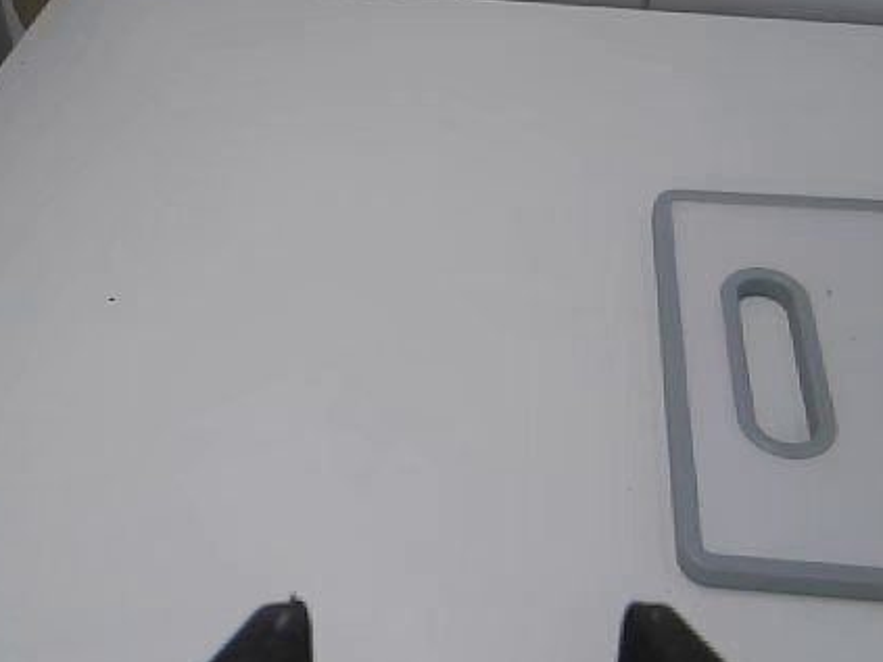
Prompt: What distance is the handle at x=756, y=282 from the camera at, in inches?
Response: 19.1 in

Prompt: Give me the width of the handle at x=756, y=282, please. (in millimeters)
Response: 41 mm

